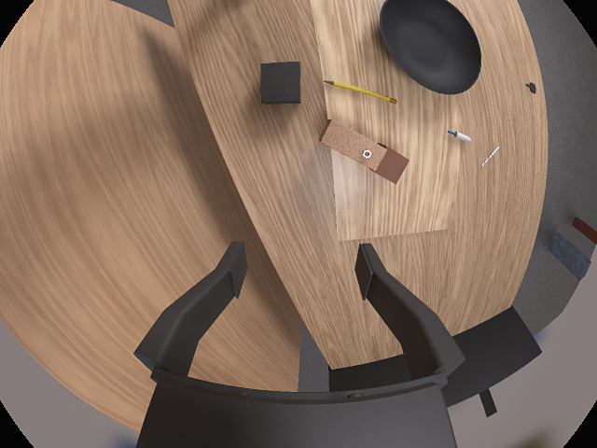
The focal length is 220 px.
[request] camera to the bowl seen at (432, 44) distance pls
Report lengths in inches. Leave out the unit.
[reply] 8.3
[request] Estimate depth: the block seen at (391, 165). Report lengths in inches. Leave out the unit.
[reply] 11.0
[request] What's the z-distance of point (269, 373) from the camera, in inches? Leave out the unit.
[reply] 19.4
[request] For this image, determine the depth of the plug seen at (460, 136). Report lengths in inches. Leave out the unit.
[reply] 10.7
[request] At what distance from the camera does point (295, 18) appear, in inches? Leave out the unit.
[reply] 8.6
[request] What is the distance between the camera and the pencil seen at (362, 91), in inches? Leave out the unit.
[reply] 10.4
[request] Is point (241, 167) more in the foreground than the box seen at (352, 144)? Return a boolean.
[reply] False
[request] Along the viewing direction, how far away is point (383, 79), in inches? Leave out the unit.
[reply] 10.1
